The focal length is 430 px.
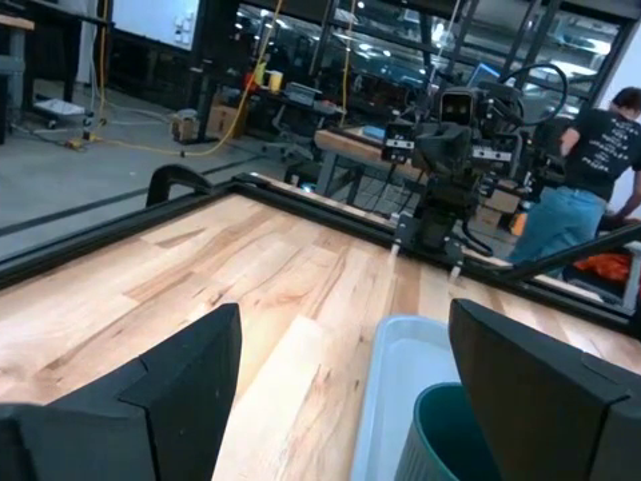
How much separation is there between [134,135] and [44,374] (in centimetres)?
500.5

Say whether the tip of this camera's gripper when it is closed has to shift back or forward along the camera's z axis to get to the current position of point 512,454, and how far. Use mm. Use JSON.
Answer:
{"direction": "back", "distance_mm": 29}

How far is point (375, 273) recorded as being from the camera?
671 millimetres

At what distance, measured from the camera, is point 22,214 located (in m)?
2.454

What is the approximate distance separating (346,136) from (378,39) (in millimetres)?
2421

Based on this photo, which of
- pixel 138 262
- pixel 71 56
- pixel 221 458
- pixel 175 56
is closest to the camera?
pixel 221 458

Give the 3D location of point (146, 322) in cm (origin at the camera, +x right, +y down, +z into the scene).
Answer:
(-16.2, 7.6, 39.3)

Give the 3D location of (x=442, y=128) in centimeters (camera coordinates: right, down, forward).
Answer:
(16.2, -14.9, 58.5)

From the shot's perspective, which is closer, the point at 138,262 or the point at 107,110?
the point at 138,262

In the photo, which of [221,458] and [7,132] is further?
[7,132]

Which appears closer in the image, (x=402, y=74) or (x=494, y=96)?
(x=494, y=96)

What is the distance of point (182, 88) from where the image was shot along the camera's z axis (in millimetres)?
5364

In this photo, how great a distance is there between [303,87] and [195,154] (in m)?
1.381

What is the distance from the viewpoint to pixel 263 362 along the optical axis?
1.291 ft

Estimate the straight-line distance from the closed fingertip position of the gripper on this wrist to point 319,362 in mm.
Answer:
325

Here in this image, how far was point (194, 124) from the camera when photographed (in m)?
5.143

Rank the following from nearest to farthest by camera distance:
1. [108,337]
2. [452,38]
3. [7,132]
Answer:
1. [108,337]
2. [7,132]
3. [452,38]

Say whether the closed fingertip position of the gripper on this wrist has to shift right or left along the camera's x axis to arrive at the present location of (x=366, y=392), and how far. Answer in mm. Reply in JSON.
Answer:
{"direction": "right", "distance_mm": 33}

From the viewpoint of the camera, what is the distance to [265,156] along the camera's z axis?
5.212 metres

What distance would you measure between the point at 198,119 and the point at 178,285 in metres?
5.058

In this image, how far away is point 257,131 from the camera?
5.397m

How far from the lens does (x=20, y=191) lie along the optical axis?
8.946ft

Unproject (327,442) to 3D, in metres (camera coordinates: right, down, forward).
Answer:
(0.005, 0.155, 0.329)

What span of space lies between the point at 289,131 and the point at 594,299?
4450 mm

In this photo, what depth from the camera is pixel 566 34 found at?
14.822 feet

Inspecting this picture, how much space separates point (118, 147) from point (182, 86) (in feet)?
5.011

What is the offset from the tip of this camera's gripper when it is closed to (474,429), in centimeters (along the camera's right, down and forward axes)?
(7.9, 8.4, 12.9)
